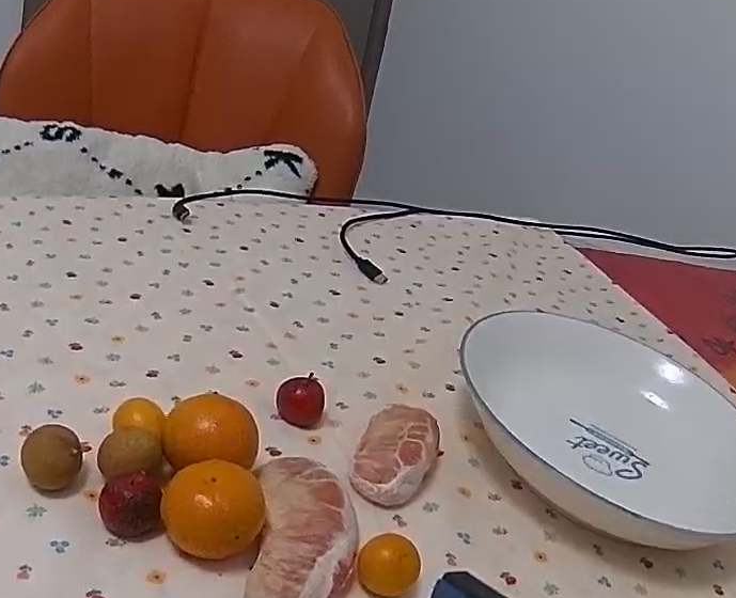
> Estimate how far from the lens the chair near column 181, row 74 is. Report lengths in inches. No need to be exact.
41
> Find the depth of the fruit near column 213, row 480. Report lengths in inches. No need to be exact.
11
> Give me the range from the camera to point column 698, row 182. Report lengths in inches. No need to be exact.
48
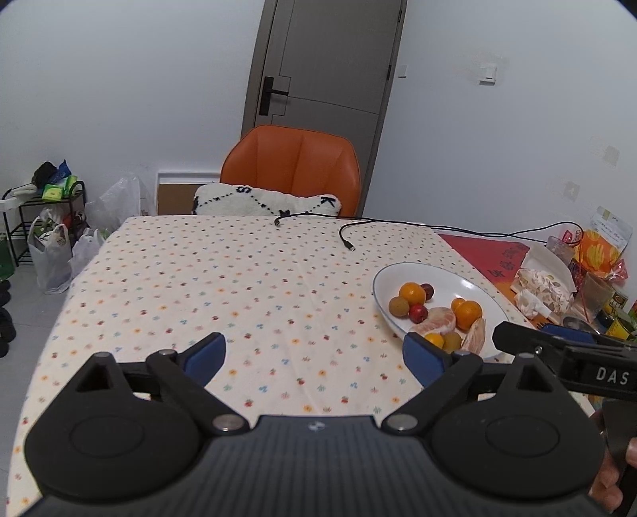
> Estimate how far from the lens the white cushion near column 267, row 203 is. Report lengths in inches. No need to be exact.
36
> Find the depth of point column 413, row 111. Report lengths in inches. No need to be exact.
58
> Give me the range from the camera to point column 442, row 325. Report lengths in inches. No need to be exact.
14
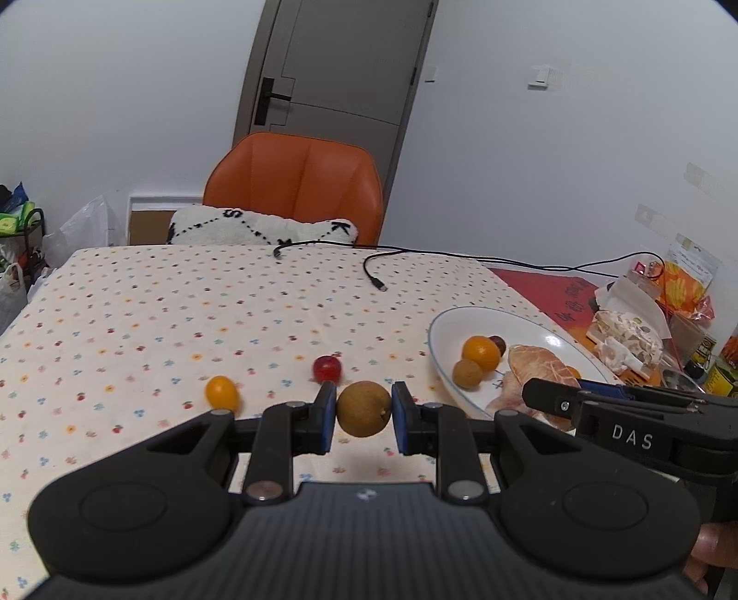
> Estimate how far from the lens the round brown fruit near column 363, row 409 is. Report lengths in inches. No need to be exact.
5
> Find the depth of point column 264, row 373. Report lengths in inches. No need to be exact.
11
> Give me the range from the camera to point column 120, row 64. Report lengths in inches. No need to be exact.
37
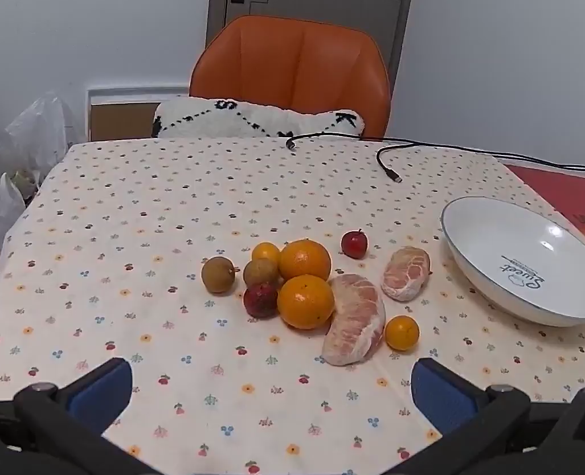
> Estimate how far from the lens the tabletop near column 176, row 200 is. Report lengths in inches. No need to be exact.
17
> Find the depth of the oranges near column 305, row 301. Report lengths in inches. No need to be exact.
11
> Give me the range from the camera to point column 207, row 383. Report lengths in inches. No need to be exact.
10
